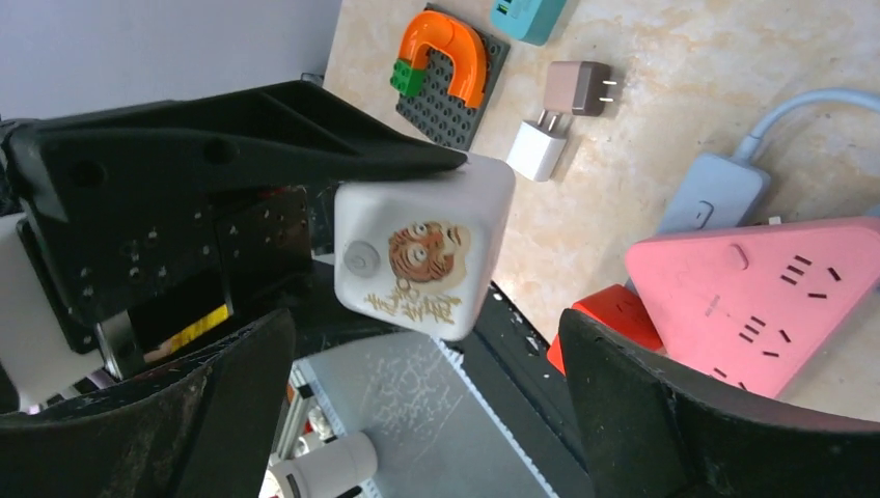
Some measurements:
The straight-line distance between the gripper tips and the grey-blue strip at 710,191 is 24.0 centimeters.
The lateral move that lines the hand up with the white charger at 535,150 is 8.9 centimeters right.
The along-axis distance from the fingertips to the white charger at 535,150 works out to 24.3 centimeters.
